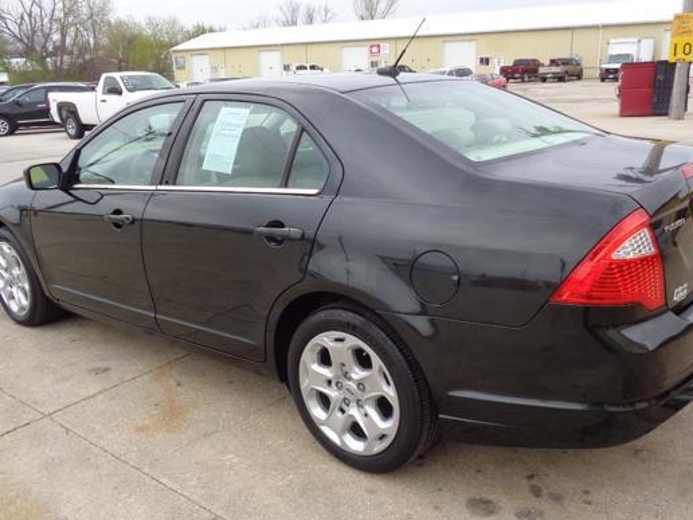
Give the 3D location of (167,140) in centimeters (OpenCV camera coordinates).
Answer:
(-90, -60, 332)

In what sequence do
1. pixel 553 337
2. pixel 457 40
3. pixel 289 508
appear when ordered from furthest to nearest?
pixel 457 40 > pixel 289 508 > pixel 553 337

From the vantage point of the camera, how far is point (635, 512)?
2.38 meters

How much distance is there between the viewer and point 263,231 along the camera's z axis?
2739mm

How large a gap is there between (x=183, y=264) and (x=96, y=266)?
82 centimetres

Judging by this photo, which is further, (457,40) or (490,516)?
(457,40)

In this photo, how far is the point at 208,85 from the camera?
3.41 m

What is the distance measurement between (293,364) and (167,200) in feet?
3.43

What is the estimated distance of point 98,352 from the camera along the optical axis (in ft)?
13.3

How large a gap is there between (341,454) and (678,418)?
1.57m

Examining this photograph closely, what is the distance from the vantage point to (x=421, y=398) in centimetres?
242

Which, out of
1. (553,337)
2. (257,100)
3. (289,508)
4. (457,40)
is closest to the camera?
(553,337)

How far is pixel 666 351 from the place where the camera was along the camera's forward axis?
2097mm

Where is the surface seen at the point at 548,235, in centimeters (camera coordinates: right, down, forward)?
(65, -8, 208)

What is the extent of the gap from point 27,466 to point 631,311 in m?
2.56

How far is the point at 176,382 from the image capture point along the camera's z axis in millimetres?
3628

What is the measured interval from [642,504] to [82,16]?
6501cm

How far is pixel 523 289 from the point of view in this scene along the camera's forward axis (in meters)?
2.09

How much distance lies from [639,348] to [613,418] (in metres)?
0.26

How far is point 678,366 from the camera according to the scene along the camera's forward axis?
2168mm

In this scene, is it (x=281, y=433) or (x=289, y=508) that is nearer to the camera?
(x=289, y=508)

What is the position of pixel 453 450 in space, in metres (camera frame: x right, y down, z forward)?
(0.47, 0.83, 2.85)

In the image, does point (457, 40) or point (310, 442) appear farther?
point (457, 40)
